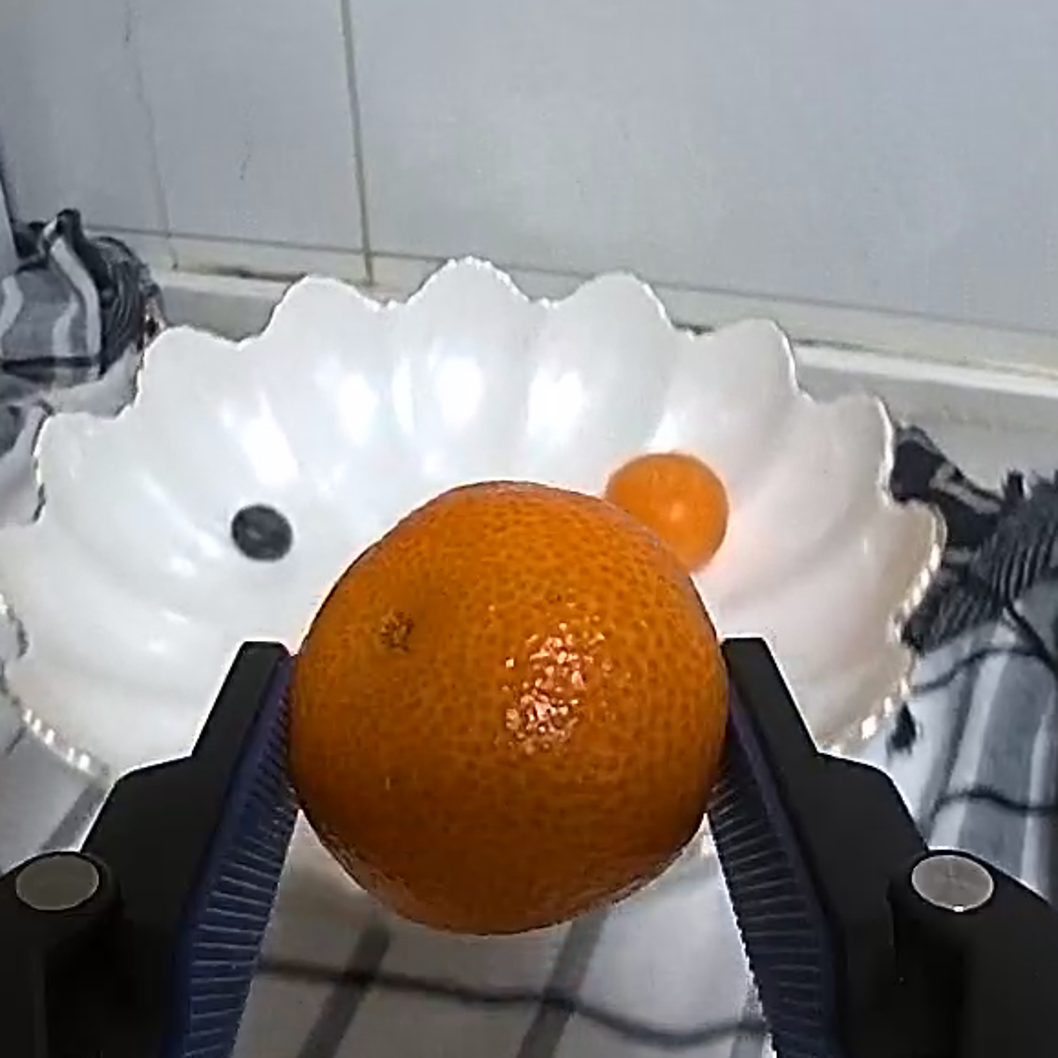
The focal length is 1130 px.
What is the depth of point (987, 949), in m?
0.07
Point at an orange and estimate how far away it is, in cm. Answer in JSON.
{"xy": [508, 686], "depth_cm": 9.3}
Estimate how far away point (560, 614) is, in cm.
9.7
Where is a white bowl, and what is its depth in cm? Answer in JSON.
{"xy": [348, 413], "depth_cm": 42.5}
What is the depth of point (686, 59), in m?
0.40
